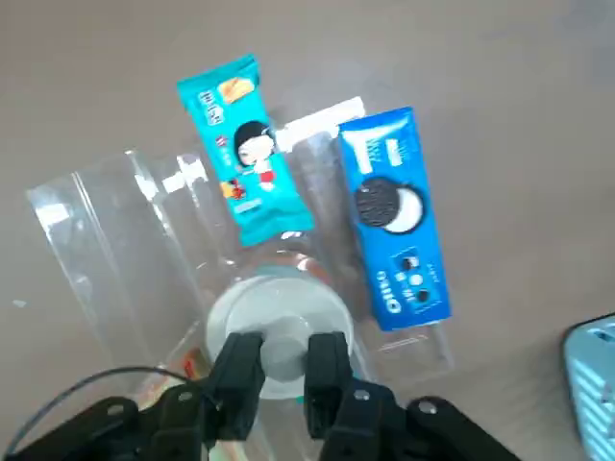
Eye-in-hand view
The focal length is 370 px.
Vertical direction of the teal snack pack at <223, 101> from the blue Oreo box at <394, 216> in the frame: up
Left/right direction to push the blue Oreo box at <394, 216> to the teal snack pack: left.
